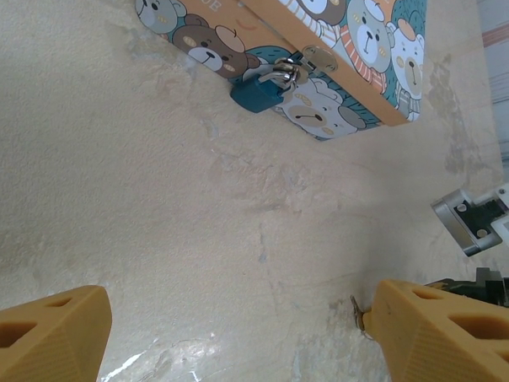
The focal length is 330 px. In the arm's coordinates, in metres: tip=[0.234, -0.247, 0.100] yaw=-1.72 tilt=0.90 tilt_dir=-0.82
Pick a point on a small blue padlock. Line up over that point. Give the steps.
Small blue padlock: at (259, 93)
Going straight down, the gripper lands at: (130, 278)
Error right in the image ≈ 0.062 m
Error up in the image ≈ 0.106 m
Image right, in the arm's axes = (cos(yaw), sin(yaw)) = (cos(-1.72), sin(-1.72)) = (-0.149, -0.989)
Image up, in the arm's axes = (-sin(yaw), cos(yaw)) = (0.989, -0.149)
Move = error right * image right + error up * image up = 0.062 * (-0.149, -0.989) + 0.106 * (0.989, -0.149) = (0.096, -0.077) m
Target = tip + move = (0.234, -0.247) + (0.096, -0.077) = (0.330, -0.324) m
Length of the move = sqrt(0.096^2 + (-0.077)^2) = 0.123 m
Lined up already (within 0.02 m)? 0.123 >= 0.02, so no
